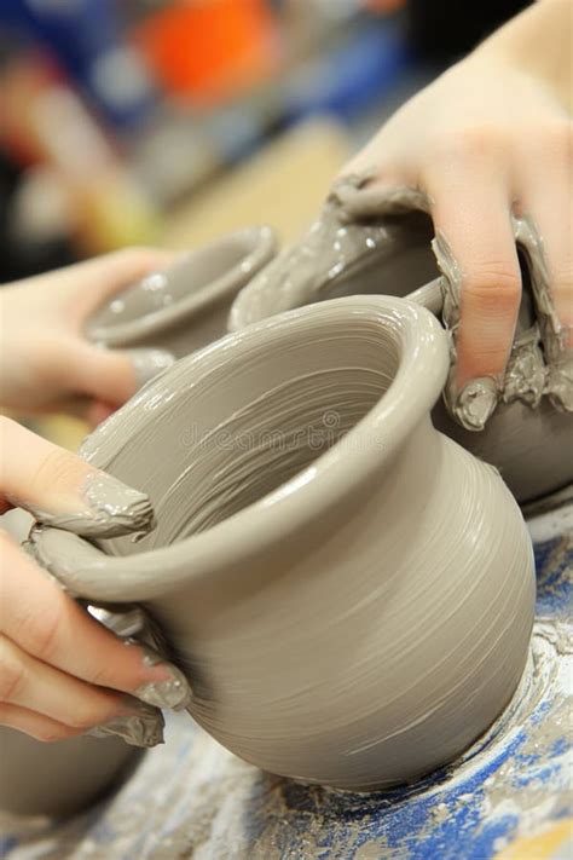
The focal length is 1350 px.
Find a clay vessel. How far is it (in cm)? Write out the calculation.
Position in the image: (317, 547)
Edge pixels: (219, 344), (429, 768)
Apparent size = √((429 - 219)² + (768 - 344)²) = 473 px
True size ≈ 13.7 cm
Distance from the camera = focal length · true size / apparent size = 1350 · 13.7 / 473 = 39.1 cm
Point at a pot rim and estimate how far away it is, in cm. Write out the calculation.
Position in the image: (287, 495)
Edge pixels: (84, 596), (443, 332)
Apparent size = √((443 - 84)² + (596 - 332)²) = 446 px
True size ≈ 11.9 cm
Distance from the camera = focal length · true size / apparent size = 1350 · 11.9 / 446 = 36.0 cm
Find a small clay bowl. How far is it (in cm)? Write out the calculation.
Position in the image: (184, 295)
Edge pixels: (97, 341), (273, 242)
Apparent size = √((273 - 97)² + (341 - 242)²) = 202 px
True size ≈ 9.1 cm
Distance from the camera = focal length · true size / apparent size = 1350 · 9.1 / 202 = 60.8 cm
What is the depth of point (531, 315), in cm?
44.6
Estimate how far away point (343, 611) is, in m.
0.381
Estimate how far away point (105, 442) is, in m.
0.416
